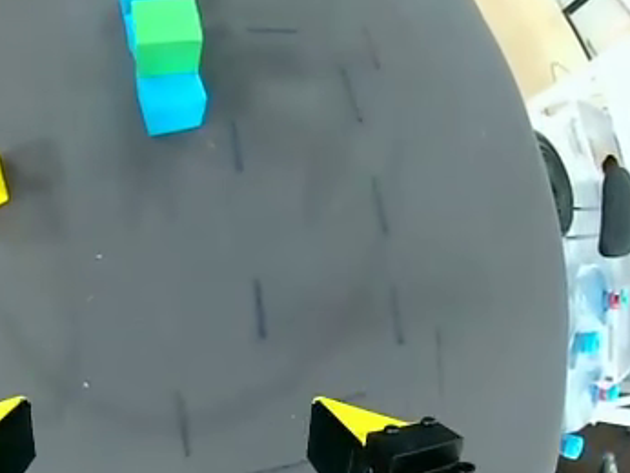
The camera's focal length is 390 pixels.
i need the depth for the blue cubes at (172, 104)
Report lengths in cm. roughly 17.0 centimetres
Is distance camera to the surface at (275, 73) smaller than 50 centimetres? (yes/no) yes
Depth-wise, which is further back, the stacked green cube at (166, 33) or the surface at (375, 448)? the stacked green cube at (166, 33)
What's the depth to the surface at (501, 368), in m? roughly 0.254 metres
